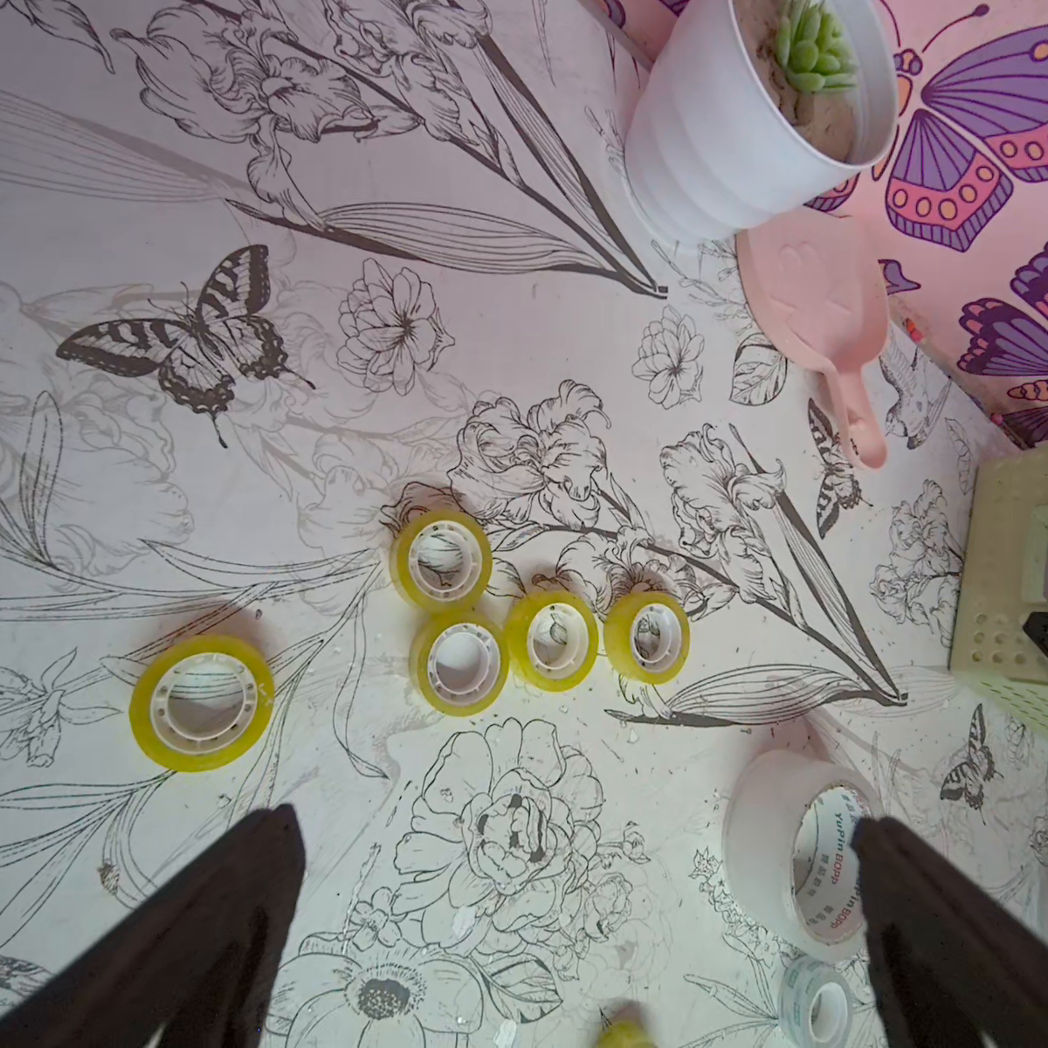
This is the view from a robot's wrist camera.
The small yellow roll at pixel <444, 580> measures 4.6cm across.
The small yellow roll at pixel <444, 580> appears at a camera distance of 29.3cm.
